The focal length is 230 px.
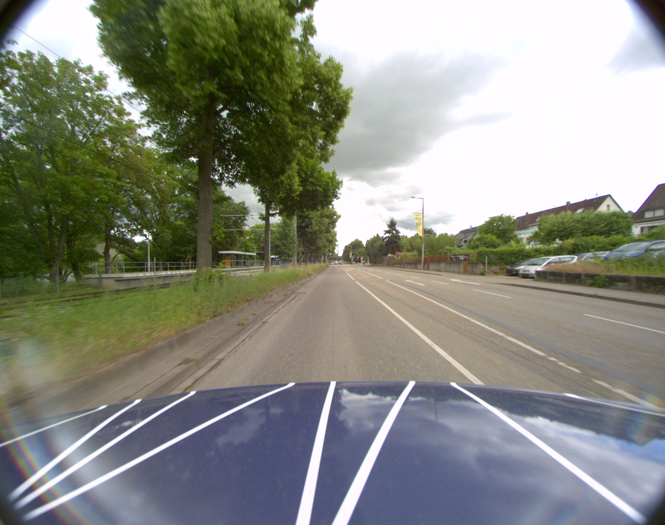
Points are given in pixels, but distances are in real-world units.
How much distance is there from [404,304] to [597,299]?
744 centimetres

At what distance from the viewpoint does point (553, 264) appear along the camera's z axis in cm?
1455

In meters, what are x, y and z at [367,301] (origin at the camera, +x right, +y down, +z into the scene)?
(1.41, 1.53, 9.84)

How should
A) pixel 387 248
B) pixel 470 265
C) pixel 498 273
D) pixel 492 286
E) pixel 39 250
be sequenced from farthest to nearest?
pixel 387 248 → pixel 470 265 → pixel 498 273 → pixel 39 250 → pixel 492 286

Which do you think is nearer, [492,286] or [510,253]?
[492,286]

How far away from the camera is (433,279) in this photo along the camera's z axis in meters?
20.2

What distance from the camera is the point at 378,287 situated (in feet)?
49.9

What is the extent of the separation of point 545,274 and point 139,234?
32.2 m

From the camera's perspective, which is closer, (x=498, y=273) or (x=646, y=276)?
(x=646, y=276)

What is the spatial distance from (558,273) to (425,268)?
22.2 meters

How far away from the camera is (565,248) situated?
21.9m

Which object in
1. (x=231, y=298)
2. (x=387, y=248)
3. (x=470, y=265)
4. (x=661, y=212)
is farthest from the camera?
(x=387, y=248)

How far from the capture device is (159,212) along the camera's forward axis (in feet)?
75.7

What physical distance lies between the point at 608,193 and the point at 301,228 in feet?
186

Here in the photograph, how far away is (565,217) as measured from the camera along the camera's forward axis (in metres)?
25.2

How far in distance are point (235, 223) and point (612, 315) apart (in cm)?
4181

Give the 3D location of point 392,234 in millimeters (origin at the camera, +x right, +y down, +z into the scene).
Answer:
(16426, -8496, 65177)

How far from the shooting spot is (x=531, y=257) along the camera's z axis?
21.9 m

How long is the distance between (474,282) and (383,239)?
162 ft

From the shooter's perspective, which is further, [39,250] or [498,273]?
[498,273]

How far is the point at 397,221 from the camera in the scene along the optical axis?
218ft

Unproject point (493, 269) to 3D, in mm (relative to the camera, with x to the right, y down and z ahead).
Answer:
(15090, 417, 22042)

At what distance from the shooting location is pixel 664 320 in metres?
6.18
